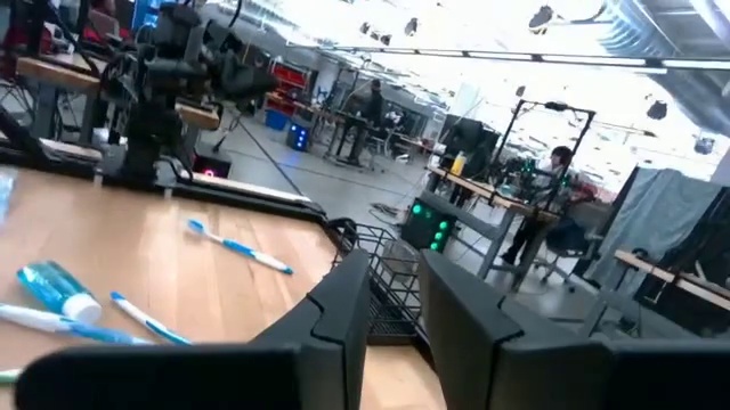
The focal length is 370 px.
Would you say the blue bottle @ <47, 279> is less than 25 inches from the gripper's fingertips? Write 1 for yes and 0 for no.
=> 1
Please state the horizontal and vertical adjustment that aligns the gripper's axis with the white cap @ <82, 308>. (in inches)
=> Left by 10.2 inches, down by 5.7 inches
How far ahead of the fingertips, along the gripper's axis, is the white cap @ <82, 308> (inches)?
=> 6.8 inches
